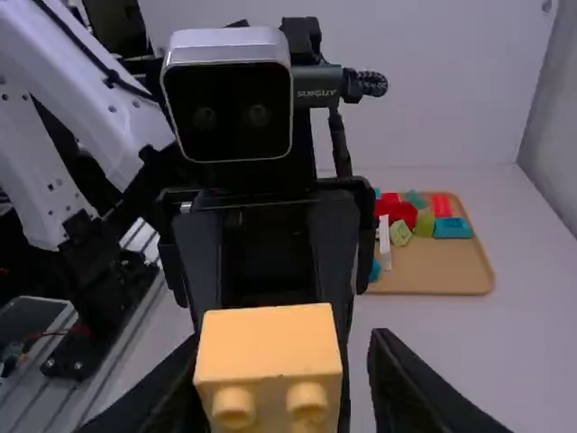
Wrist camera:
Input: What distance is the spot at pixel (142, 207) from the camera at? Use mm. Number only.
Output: 281
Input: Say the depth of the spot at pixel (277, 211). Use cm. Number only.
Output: 15.0
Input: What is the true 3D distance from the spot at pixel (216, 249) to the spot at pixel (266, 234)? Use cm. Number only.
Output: 2.9
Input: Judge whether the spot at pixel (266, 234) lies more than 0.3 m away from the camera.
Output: No
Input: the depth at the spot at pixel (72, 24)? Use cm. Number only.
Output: 25.7
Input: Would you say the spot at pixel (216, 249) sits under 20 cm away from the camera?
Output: Yes
